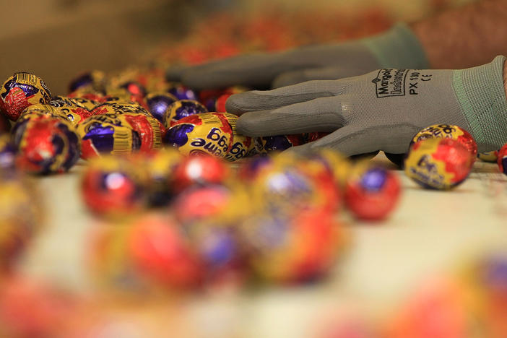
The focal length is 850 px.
At full length, the red and yellow foil wrapper at (144, 256) measures close to 5.1 cm.
To grasp the foil-wrapped chocolate egg at (438, 163), the gripper must open about 4.3 cm.
To grasp the red and yellow foil wrapper at (144, 256), the gripper must open about 3.6 cm.
